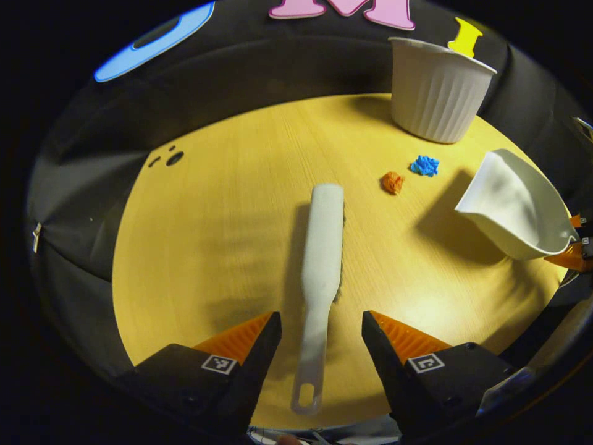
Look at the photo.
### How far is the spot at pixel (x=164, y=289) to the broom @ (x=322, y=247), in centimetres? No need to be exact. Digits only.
24

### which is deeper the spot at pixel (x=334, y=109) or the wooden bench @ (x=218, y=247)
spot at pixel (x=334, y=109)

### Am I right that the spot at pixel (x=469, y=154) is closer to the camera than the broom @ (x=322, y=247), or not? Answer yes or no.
no

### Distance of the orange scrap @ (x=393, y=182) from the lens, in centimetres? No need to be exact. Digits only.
24

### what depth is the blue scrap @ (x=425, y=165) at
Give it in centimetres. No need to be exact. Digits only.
25

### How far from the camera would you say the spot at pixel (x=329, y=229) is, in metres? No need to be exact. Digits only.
0.17

